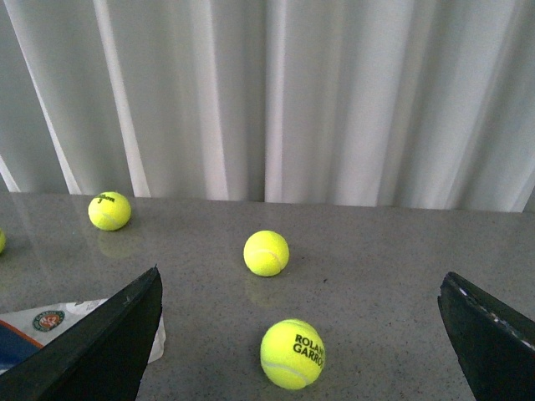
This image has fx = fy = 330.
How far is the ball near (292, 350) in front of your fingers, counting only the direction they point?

Approximately 0.132 m.

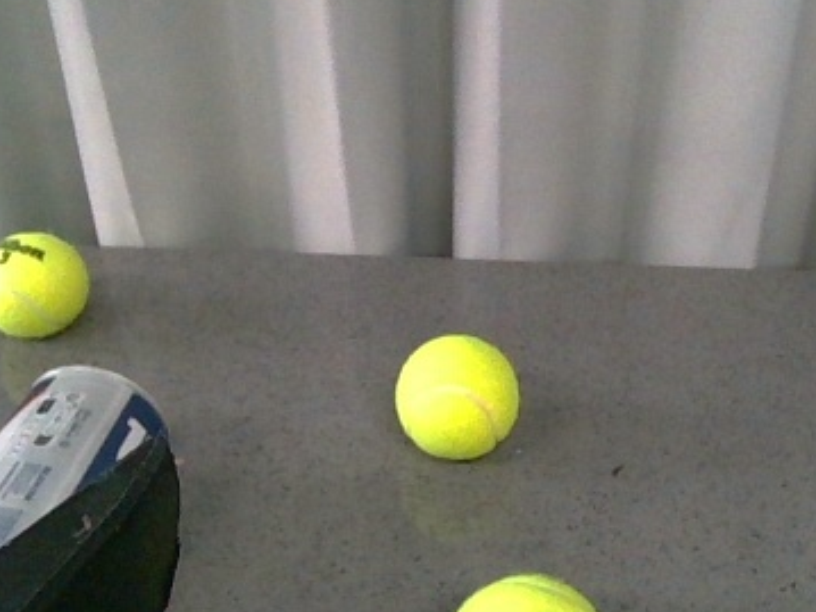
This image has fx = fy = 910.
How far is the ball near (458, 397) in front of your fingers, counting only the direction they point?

Approximately 0.298 m.

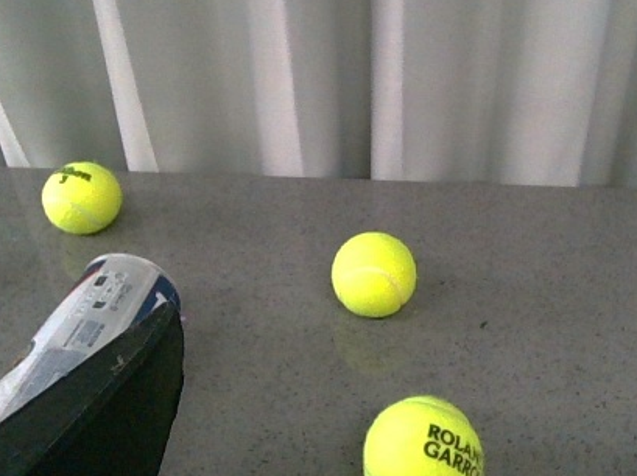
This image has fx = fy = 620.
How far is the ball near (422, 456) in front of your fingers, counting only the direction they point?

Approximately 0.133 m.

